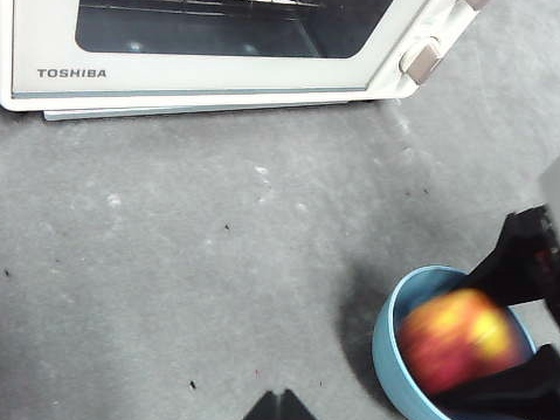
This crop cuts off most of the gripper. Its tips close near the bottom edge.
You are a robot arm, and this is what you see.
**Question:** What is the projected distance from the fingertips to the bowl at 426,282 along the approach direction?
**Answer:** Around 23.9 centimetres forward.

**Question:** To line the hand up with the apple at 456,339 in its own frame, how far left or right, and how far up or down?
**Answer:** To center the apple at 456,339 on the tool axis, the gripper moves 11.0 centimetres to the right and 8.3 centimetres down.

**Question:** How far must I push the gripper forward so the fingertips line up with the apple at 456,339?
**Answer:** 19.5 centimetres forward.

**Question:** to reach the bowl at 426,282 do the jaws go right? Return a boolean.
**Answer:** True

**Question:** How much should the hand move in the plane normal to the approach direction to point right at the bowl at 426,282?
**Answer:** To line the gripper up with the bowl at 426,282 in its own frame, it should move 10.0 centimetres to the right and 6.2 centimetres down.

